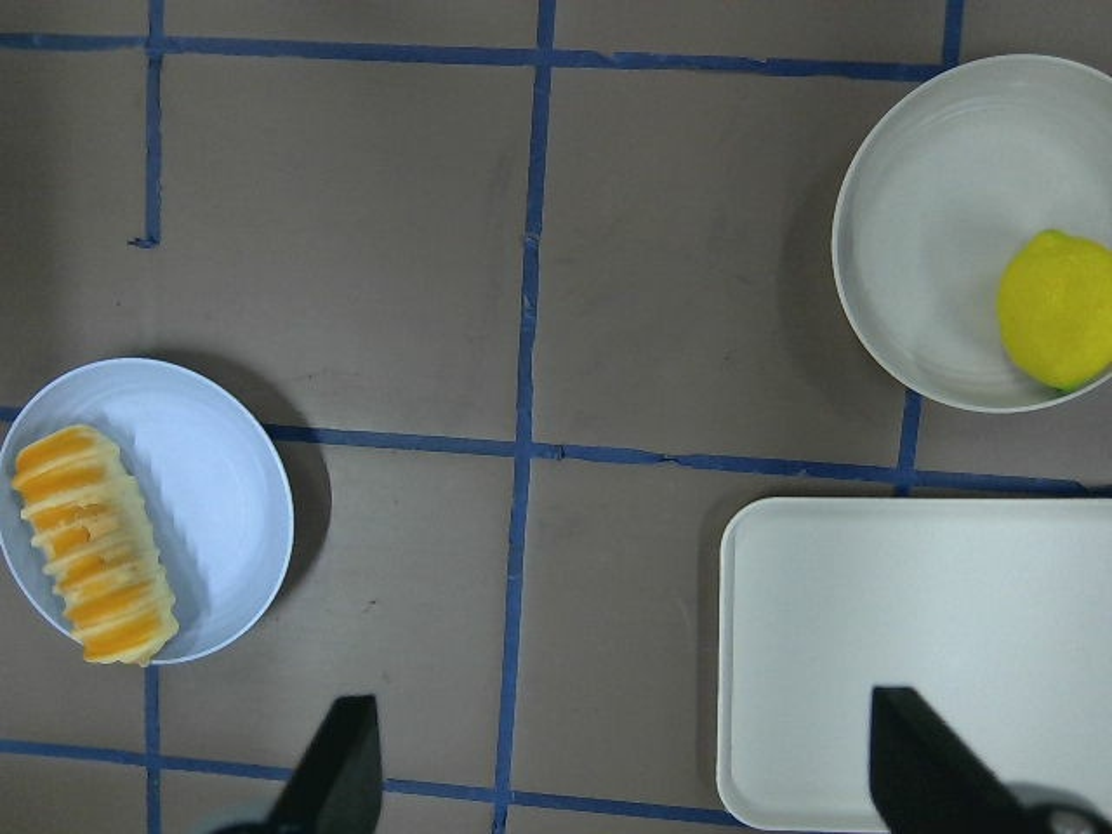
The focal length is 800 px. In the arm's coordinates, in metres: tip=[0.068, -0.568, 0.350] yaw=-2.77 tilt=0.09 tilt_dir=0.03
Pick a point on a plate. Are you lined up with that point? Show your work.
Plate: at (202, 459)
Going straight down, the gripper lands at: (625, 472)
Offset right in the image: about -0.275 m
Offset up in the image: about 0.011 m
Image right, in the arm's axes = (cos(yaw), sin(yaw)) = (cos(-2.77), sin(-2.77)) = (-0.932, -0.363)
Image up, in the arm's axes = (-sin(yaw), cos(yaw)) = (0.363, -0.932)
Move = offset right * image right + offset up * image up = -0.275 * (-0.932, -0.363) + 0.011 * (0.363, -0.932) = (0.260, 0.090) m
New position = tip + move = (0.068, -0.568) + (0.260, 0.090) = (0.328, -0.478) m
Length of the move = sqrt(0.260^2 + 0.090^2) = 0.275 m
Lined up (within 0.02 m)? 0.275 >= 0.02, so no
